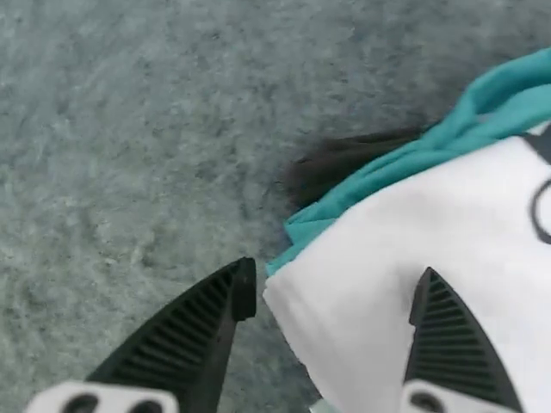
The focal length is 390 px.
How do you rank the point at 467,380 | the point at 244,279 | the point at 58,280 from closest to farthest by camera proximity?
the point at 467,380, the point at 244,279, the point at 58,280

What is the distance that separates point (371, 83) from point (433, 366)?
154 mm

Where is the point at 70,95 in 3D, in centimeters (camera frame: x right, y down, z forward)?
(-10.5, -5.5, 19.2)

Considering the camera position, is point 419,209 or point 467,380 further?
point 419,209

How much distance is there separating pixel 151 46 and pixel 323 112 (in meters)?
0.093

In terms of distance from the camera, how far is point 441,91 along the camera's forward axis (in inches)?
8.04

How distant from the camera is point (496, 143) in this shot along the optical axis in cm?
14.2

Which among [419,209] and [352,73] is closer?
[419,209]

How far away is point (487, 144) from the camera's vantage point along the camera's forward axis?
144 millimetres

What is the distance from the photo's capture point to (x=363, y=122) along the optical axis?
7.85 inches

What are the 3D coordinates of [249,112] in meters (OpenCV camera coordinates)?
(-0.018, -0.048, 0.196)

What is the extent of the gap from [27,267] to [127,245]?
47mm

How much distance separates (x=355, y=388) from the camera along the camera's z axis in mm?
136

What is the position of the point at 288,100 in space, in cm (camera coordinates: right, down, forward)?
(0.2, -5.4, 19.8)

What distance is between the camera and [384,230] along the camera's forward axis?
138 mm

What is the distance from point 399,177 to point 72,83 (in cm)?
16.3

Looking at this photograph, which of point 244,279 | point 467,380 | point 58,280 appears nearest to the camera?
point 467,380

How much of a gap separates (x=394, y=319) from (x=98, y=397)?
0.095 m

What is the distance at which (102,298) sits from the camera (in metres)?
0.182

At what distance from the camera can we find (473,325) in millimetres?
96

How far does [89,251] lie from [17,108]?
79 mm

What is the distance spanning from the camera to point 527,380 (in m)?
0.126
